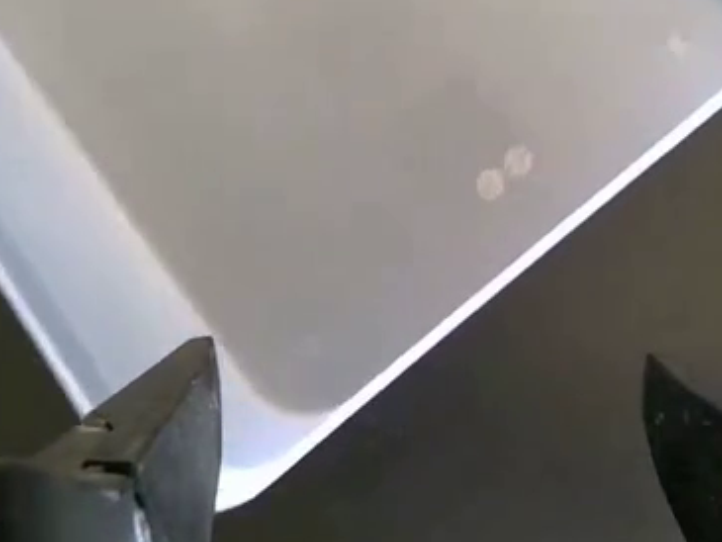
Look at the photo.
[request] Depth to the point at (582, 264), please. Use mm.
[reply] About 176 millimetres.
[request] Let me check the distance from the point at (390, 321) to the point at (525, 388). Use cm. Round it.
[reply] About 4 centimetres.
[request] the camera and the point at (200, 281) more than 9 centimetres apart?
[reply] Yes.
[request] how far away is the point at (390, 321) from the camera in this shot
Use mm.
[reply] About 184 millimetres.
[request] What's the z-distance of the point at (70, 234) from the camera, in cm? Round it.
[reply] About 21 centimetres.
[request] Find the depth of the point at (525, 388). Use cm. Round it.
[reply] About 18 centimetres.
